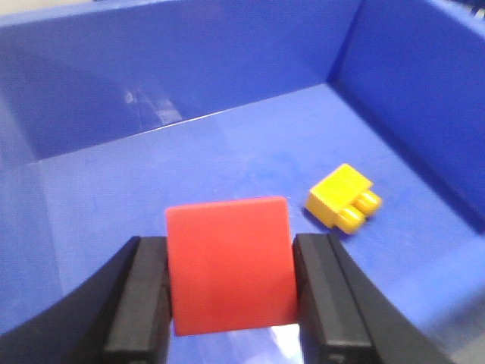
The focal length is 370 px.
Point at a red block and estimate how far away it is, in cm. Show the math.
Pixel: (231, 267)
Edge pixels: (224, 202), (237, 329)
Size in the image = sqrt((237 - 224)^2 + (329 - 202)^2) = 128 px
Actual size ≈ 3.5 cm
Depth = focal length * actual size / size in the image = 370 * 3.5 / 128 = 10.1 cm
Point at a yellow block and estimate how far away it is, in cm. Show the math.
Pixel: (341, 200)
Edge pixels: (321, 222), (365, 177)
Size in the image = sqrt((365 - 321)^2 + (222 - 177)^2) = 63 px
Actual size ≈ 6.9 cm
Depth = focal length * actual size / size in the image = 370 * 6.9 / 63 = 40.5 cm
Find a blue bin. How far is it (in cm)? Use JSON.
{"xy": [144, 106], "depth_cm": 44.9}
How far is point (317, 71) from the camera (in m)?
0.544
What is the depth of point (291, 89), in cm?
54.5
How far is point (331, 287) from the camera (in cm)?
8.8
